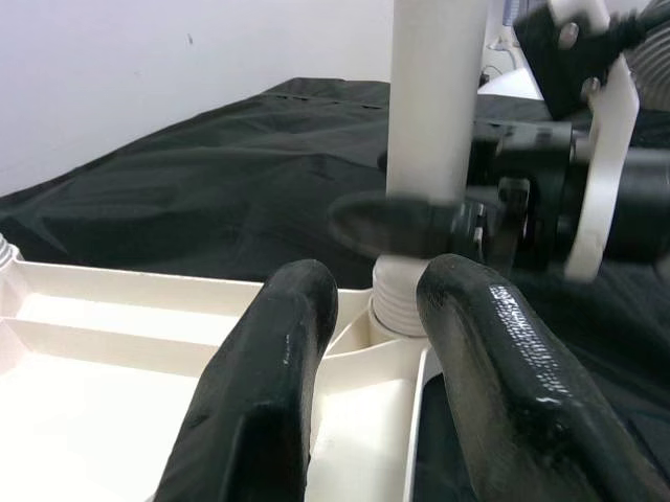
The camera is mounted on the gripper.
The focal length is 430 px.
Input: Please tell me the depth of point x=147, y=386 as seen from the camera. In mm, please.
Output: About 258 millimetres from the camera.
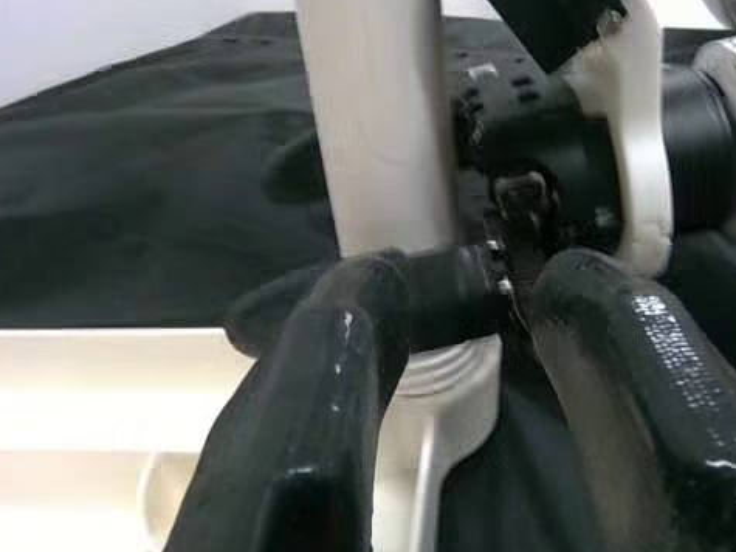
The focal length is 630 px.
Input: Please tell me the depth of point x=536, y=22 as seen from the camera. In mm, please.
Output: About 136 millimetres from the camera.
